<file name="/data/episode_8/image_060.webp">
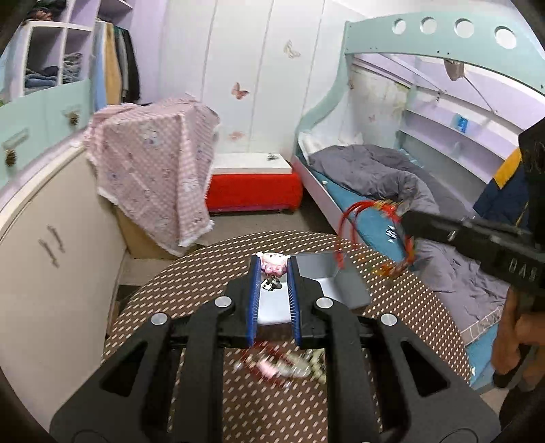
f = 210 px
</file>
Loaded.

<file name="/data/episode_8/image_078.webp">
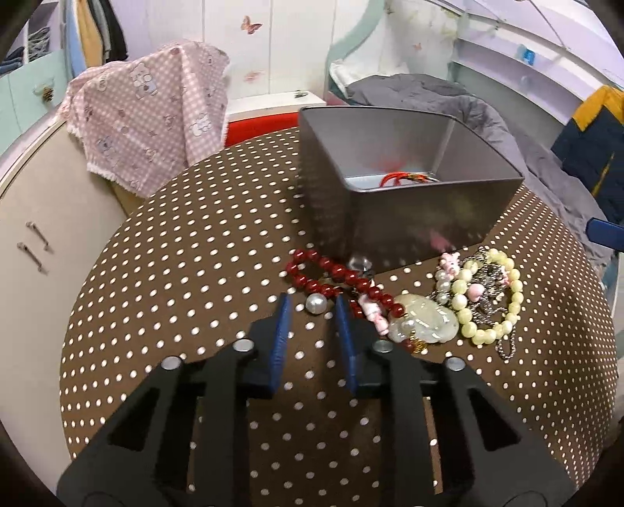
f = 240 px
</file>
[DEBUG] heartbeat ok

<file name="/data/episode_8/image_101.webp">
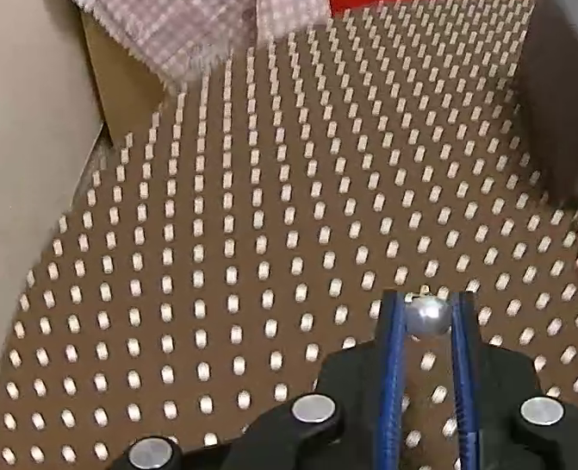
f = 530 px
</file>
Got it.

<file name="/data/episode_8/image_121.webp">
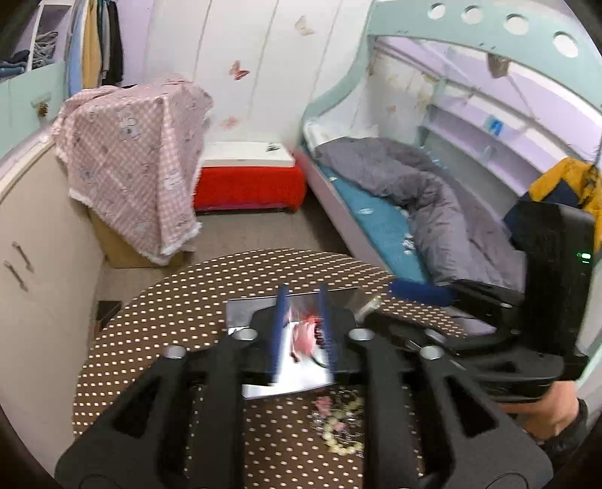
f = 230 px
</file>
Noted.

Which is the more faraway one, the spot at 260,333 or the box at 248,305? The box at 248,305
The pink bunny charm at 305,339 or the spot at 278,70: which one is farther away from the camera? The spot at 278,70
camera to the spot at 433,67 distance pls 131.6cm
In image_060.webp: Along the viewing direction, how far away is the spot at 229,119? 143.4cm
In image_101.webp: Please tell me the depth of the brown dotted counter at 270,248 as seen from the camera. 19.4cm
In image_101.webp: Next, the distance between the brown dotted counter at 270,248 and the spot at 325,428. 12.3cm
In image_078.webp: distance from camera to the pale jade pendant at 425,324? 11.3cm
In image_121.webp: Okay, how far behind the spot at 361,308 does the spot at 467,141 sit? 111.8cm
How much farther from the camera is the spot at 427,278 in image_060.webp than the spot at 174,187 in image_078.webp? 38.4cm
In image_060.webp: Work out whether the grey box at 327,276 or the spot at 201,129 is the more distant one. The spot at 201,129
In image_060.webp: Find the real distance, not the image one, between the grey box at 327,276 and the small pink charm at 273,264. 21.8cm
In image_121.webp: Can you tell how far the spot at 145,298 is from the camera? 23.0cm
